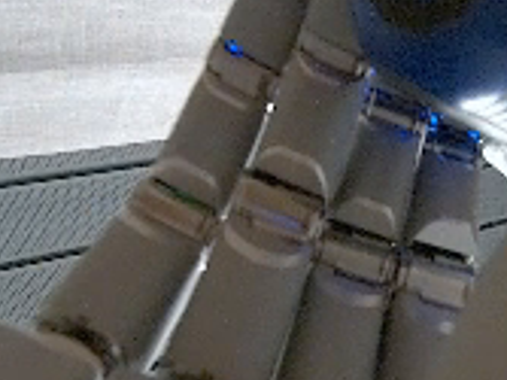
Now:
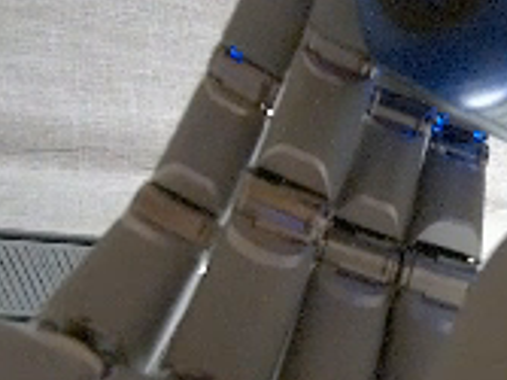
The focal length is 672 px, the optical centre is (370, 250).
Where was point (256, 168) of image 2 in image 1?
moved
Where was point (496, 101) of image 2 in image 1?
moved
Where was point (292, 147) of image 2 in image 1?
moved
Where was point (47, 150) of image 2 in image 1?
out of view
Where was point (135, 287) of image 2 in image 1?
on the gripper
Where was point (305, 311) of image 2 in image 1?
moved
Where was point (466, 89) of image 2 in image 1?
moved
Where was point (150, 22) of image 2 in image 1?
out of view
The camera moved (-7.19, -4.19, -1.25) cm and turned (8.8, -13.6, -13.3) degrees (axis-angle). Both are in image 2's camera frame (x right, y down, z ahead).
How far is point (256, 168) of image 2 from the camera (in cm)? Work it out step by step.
Match in image 1: it moved, so can't triangulate
Depth ≈ 11.1 cm
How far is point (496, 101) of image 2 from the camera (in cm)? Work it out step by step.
Match in image 1: it moved, so can't triangulate
Depth ≈ 10.4 cm
